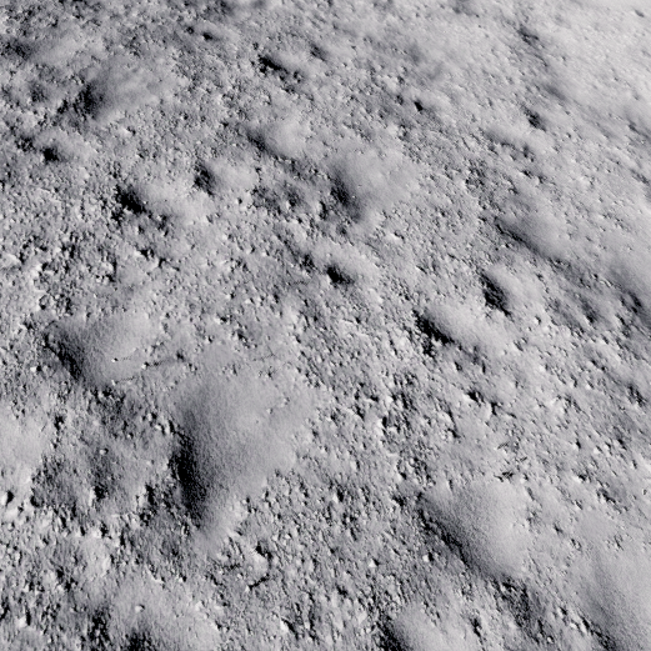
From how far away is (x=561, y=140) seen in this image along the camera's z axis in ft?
23.8

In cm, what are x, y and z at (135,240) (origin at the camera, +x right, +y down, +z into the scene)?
(-230, -101, 478)

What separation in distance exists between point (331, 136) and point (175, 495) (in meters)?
5.60

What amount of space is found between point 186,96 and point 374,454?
20.2 feet

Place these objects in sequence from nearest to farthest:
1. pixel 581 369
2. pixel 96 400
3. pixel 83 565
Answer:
1. pixel 83 565
2. pixel 96 400
3. pixel 581 369

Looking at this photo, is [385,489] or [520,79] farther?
[520,79]

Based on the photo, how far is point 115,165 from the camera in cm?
540

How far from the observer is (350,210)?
5.66m

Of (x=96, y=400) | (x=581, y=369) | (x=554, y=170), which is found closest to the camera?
(x=96, y=400)

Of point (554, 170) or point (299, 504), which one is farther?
point (554, 170)

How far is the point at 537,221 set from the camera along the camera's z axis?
20.1 ft

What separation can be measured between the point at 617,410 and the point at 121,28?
9733mm

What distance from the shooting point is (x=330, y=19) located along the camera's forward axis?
8.71 meters

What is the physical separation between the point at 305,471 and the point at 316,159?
14.9 feet

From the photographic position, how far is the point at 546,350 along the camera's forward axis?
4.91 meters

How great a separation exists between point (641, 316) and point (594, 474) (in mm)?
2395

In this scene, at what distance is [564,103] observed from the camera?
311 inches

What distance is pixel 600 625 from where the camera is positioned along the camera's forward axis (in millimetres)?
3485

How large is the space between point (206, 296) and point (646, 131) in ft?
27.3

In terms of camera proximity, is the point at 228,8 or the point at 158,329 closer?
the point at 158,329

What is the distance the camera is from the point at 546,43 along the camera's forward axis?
30.1 ft

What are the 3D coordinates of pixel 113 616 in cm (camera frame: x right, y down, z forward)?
(-164, 225, 285)

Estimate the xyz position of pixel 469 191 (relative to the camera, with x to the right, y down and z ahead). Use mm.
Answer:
(2123, -1971, 6257)
